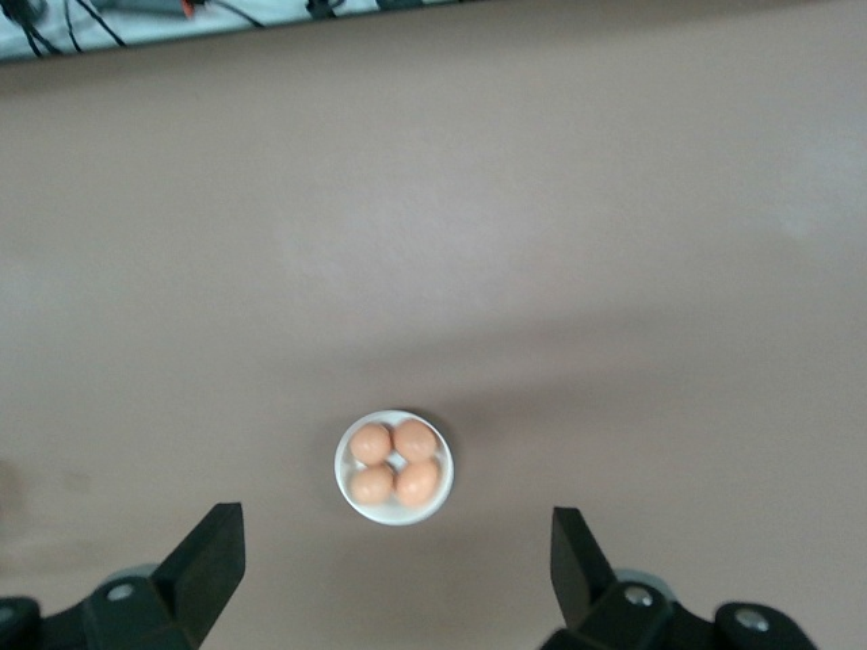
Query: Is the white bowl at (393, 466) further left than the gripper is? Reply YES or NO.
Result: YES.
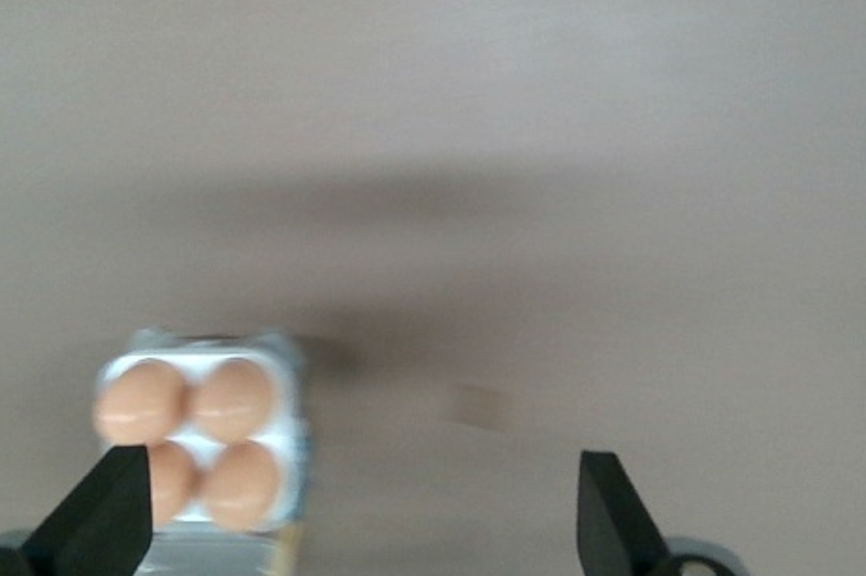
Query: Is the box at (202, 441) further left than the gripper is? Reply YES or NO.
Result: YES.
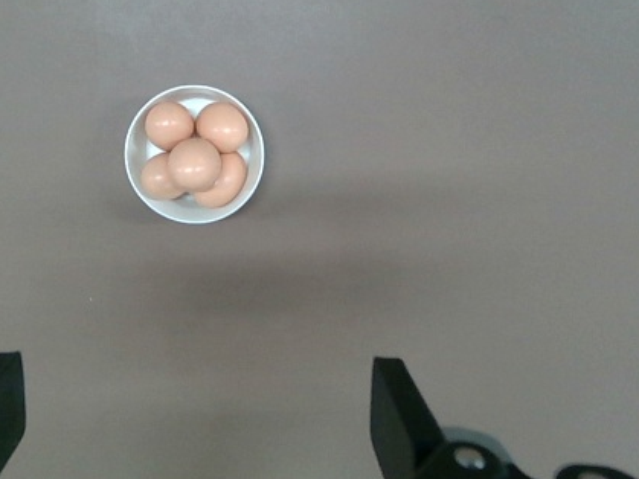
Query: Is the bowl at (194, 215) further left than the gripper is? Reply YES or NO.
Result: YES.
